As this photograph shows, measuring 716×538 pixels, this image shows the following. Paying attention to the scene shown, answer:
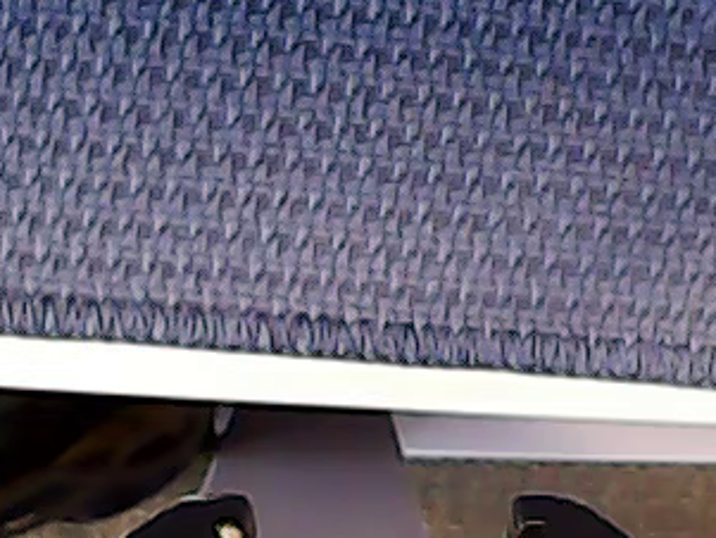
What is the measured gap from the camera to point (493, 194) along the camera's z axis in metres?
0.342

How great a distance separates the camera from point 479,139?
0.340 m

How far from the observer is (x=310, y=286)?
34.6 cm

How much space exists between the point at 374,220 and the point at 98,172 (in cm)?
6.1

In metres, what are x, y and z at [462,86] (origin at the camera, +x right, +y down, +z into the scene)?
(0.023, -0.039, 0.338)

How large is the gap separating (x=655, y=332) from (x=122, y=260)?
11.9 cm

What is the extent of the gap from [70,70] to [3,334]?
0.199 feet

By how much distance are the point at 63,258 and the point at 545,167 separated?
4.25 inches

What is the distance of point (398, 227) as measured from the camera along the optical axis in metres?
0.343

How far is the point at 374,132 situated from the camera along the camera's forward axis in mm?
340

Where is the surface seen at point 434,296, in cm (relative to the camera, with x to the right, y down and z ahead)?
(1.7, 0.6, 34.6)

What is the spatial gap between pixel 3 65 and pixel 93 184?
3.2 centimetres

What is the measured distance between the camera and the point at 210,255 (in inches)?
13.56

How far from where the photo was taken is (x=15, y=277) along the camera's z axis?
0.345m

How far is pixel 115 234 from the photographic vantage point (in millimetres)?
343

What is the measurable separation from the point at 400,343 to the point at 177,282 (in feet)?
0.168

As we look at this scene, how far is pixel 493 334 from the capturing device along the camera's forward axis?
1.141 feet

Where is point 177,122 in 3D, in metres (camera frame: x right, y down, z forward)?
(-0.039, -0.032, 0.339)
